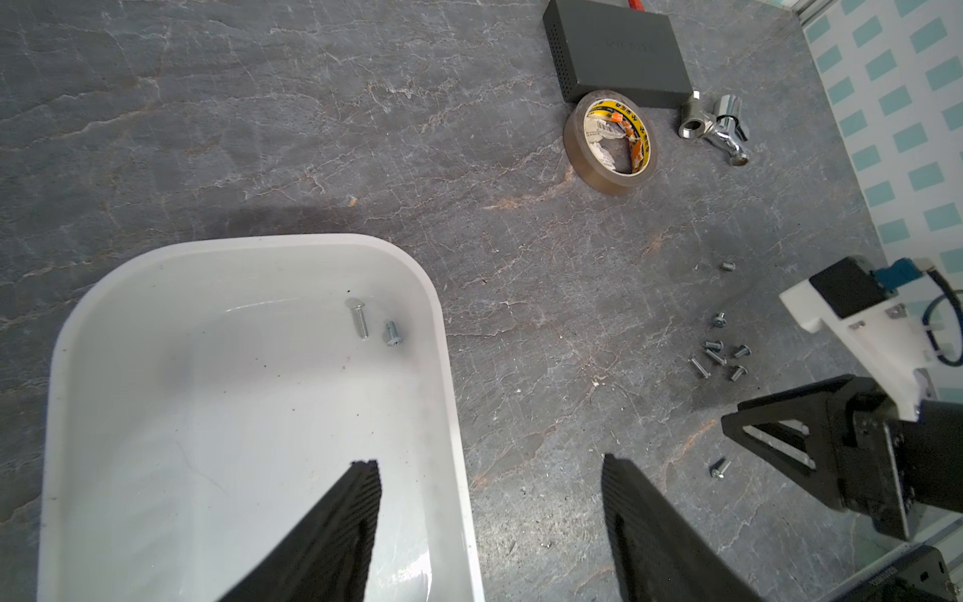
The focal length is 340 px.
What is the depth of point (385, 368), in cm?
23.4
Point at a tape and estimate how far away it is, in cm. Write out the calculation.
Location: (603, 114)
Opposite edges: (579, 102), (640, 185)
Apparent span = sqrt((640 - 579)^2 + (185 - 102)^2) = 103 px
Actual span: about 9.6 cm
Distance from the camera = focal length * actual span / apparent span = 340 * 9.6 / 103 = 31.7 cm
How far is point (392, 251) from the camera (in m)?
0.189
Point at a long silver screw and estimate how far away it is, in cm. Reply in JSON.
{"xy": [356, 308], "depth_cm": 23.5}
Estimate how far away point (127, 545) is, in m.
0.155
